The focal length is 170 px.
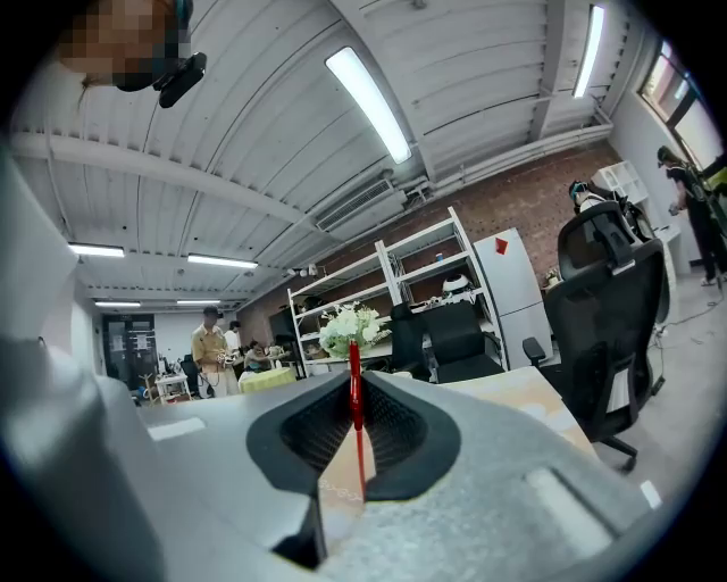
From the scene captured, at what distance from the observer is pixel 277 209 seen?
6.804ft

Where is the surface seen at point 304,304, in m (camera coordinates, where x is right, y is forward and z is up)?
(-1.020, 2.970, -0.276)

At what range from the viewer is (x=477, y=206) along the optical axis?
209.4cm

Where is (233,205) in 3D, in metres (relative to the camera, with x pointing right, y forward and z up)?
(-1.694, 1.816, 1.100)

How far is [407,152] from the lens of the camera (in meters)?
1.41

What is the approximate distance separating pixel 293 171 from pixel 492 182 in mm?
2763

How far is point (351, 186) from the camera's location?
2216mm

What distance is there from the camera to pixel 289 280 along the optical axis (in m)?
3.90

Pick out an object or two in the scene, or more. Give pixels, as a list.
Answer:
- star stick (354,399)

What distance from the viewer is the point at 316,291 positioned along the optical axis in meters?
3.18

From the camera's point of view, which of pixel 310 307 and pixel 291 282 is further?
pixel 291 282

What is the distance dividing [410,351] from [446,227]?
4.928 ft

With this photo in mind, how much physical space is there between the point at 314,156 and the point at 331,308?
2188mm

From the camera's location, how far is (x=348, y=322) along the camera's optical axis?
56.0 centimetres

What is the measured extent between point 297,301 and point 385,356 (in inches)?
79.41

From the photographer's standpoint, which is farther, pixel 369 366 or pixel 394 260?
pixel 394 260

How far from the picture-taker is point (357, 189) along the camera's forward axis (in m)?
2.27

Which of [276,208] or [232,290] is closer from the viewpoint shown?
[276,208]
